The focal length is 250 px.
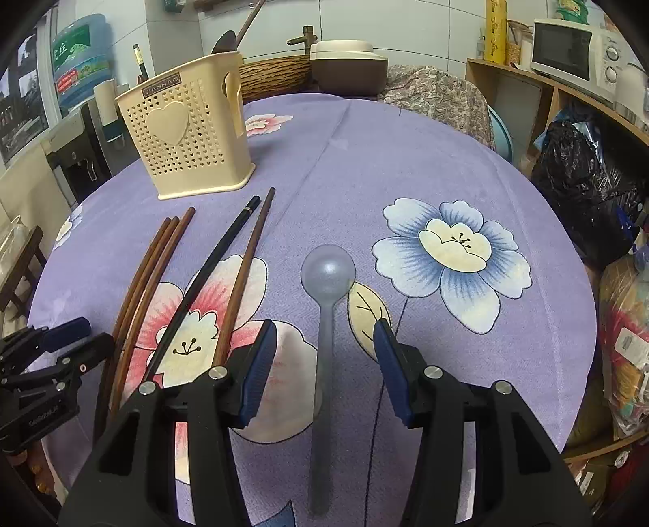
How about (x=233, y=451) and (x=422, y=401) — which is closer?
(x=422, y=401)

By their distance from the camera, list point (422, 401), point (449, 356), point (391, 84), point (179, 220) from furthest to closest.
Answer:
point (391, 84), point (179, 220), point (449, 356), point (422, 401)

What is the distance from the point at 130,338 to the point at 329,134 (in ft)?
1.208

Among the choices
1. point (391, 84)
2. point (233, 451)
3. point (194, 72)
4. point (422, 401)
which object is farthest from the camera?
point (391, 84)

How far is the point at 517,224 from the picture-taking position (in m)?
0.199

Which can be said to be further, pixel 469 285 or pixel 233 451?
pixel 469 285

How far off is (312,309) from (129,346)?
0.142m

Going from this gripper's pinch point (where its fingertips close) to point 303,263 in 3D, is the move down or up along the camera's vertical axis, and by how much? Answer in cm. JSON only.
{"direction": "up", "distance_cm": 3.5}

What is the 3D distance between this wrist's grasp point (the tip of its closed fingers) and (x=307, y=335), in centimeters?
2.0

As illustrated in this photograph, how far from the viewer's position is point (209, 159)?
0.235m

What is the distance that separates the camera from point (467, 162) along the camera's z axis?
28.7 cm

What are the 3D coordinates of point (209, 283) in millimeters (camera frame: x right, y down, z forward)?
(-87, 16, 175)

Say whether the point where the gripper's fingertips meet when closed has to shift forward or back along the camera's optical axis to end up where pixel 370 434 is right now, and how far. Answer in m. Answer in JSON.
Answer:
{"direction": "back", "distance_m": 0.027}

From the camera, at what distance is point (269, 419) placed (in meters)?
0.110

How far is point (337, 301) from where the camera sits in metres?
0.159

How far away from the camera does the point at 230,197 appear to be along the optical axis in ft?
0.829

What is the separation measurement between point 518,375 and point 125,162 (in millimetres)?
1183

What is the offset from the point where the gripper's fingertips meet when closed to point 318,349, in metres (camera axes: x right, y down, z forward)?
(-0.005, 0.014, 0.009)

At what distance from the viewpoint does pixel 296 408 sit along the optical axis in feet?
0.376

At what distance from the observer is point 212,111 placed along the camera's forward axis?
19.1 cm

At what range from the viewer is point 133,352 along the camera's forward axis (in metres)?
0.134

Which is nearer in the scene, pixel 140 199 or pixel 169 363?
pixel 169 363

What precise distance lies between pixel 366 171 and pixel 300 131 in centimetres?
17.7

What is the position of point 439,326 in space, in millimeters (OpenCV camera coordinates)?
(71, 41, 140)

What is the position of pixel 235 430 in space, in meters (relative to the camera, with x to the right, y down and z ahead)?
(-0.049, 0.091, 0.105)

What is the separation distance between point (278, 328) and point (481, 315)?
133 millimetres

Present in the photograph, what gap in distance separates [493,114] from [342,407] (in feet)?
3.583
